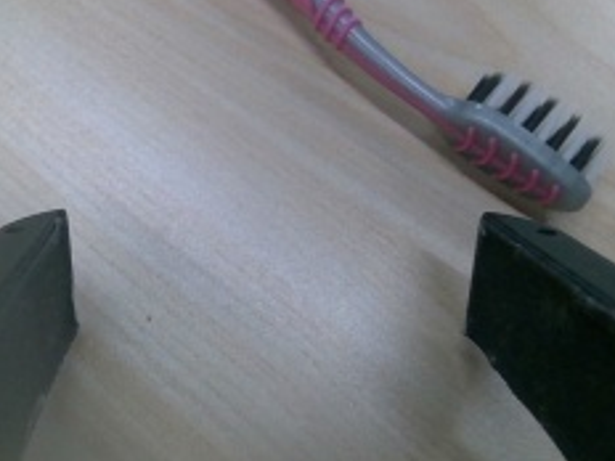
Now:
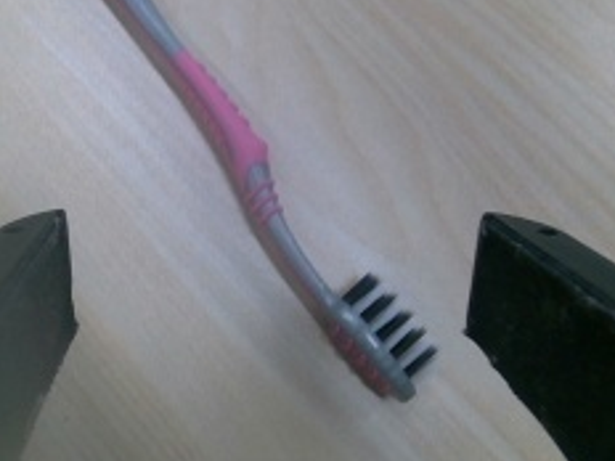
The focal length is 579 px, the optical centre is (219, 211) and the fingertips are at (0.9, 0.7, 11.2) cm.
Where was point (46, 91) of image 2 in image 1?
out of view
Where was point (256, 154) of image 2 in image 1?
out of view
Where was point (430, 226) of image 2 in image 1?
[534, 27]
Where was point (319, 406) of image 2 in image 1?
[460, 241]
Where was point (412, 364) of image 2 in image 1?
[577, 156]
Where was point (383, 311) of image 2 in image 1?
[521, 101]
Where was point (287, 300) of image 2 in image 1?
[391, 130]
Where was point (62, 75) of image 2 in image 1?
out of view
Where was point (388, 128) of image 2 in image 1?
out of view
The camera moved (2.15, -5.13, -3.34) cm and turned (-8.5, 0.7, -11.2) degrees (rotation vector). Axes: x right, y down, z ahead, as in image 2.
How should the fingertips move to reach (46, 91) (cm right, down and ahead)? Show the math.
Match in image 1: out of view, so can't triangulate
Depth ≈ 16.1 cm
Right of the camera = (x - centre x) · depth / focal length = (46 - 219) · 16.1 / 579 = -4.8 cm
Down from the camera = (y - centre y) · depth / focal length = (91 - 211) · 16.1 / 579 = -3.3 cm
From the fingertips = (right, down, depth) - fingertips = (-4.8, -3.3, 16.1) - (0.9, 0.7, 11.2) = (-5.7, -4.0, 4.9) cm
Between the fingers? no
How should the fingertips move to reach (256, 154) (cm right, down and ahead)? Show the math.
Match in image 1: out of view, so can't triangulate
Depth ≈ 15.0 cm
Right of the camera = (x - centre x) · depth / focal length = (256 - 219) · 15.0 / 579 = 1.0 cm
Down from the camera = (y - centre y) · depth / focal length = (154 - 211) · 15.0 / 579 = -1.5 cm
From the fingertips = (right, down, depth) - fingertips = (1.0, -1.5, 15.0) - (0.9, 0.7, 11.2) = (0.1, -2.2, 3.8) cm
Between the fingers? no
